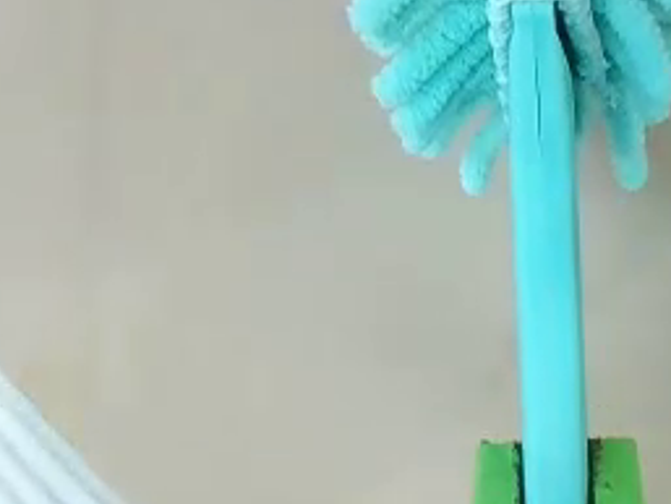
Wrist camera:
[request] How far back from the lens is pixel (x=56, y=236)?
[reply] 16.7 in from the camera.
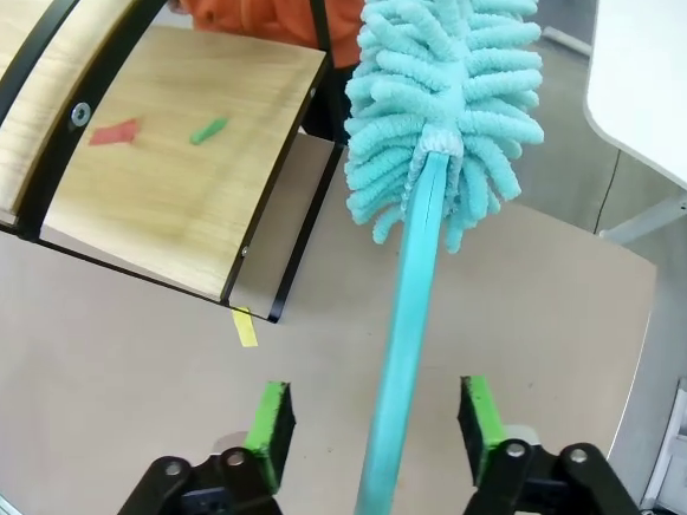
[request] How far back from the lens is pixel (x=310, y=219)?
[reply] 17.7 in from the camera.
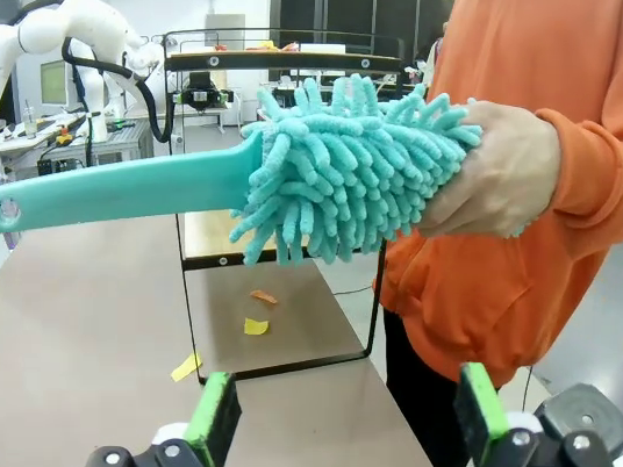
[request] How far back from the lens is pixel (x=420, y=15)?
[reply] 239.3 in from the camera.
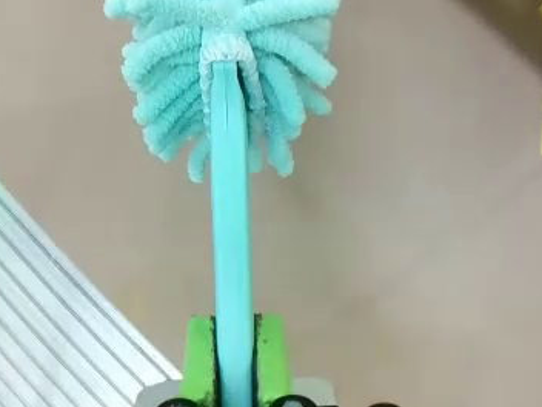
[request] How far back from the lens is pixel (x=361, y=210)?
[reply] 18.0 in from the camera.
